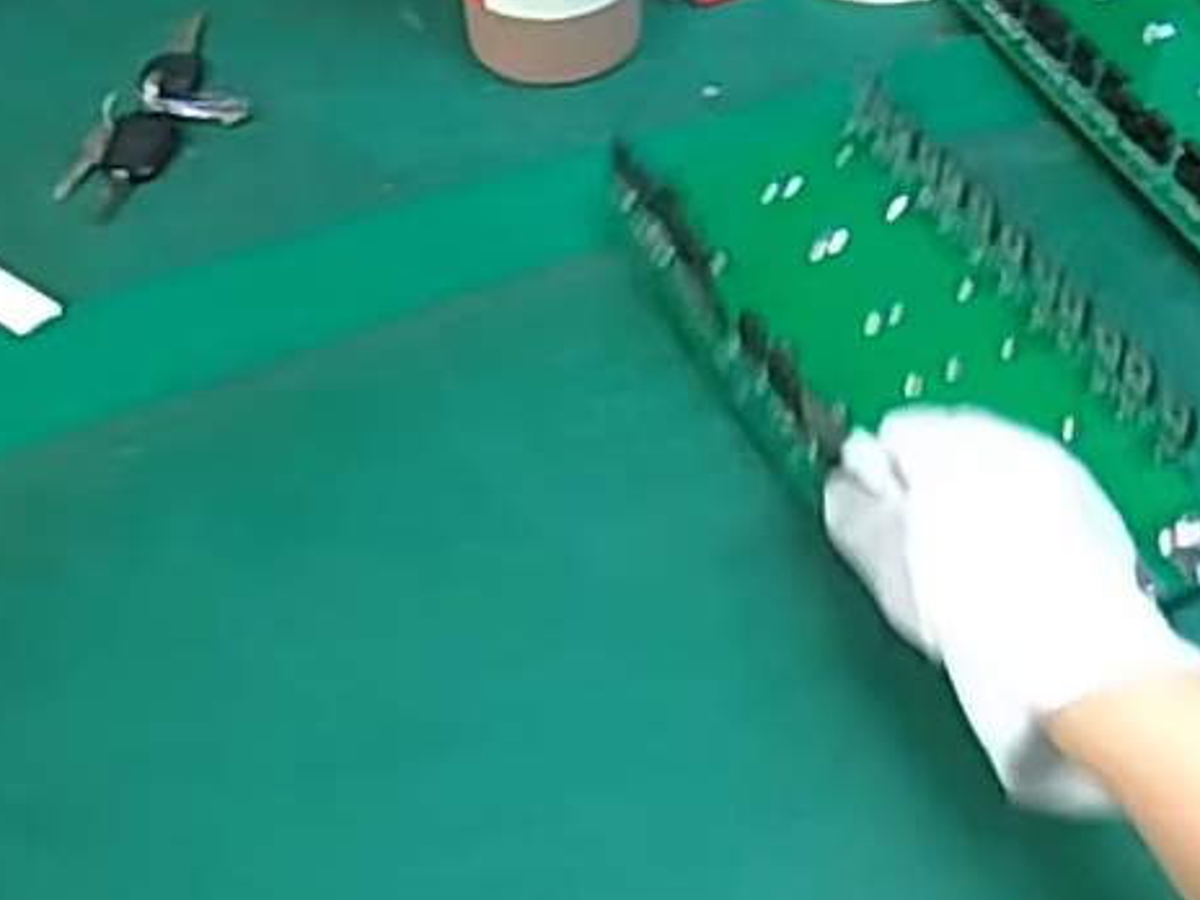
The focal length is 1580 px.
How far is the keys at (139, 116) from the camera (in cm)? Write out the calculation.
Endpoints: (53, 199), (213, 84)
True size ≈ 9.7 cm
Size in the image = √((213 − 53)² + (199 − 84)²) = 197 px
Depth = focal length × true size / size in the image = 1580 × 9.7 / 197 = 77.8 cm
